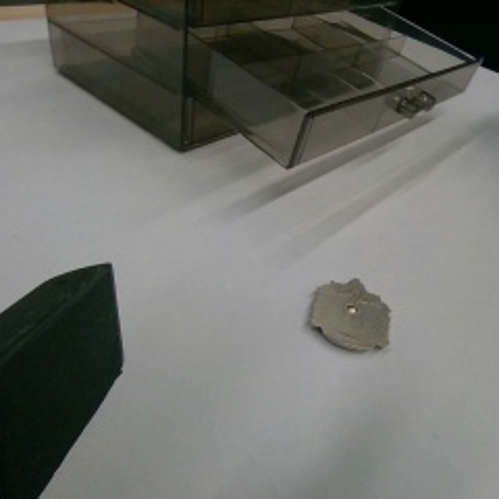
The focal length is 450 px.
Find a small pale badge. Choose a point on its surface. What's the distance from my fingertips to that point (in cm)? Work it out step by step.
Where the fingertips would meet: pixel (340, 275), depth ≈ 11.2 cm
Small pale badge: pixel (350, 310), depth ≈ 19.7 cm
Ahead = object depth - fingertip depth = 19.7 - 11.2 = 8.5 cm
Right of the fingertips ≈ 1.2 cm
Down from the fingertips ≈ 2.0 cm
Distance = √(ahead² + right² + down²) = √(8.5² + 1.2² + 2.0²) = 8.8 cm
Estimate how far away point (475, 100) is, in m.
0.450
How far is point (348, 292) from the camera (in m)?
0.205
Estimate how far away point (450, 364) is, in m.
0.189
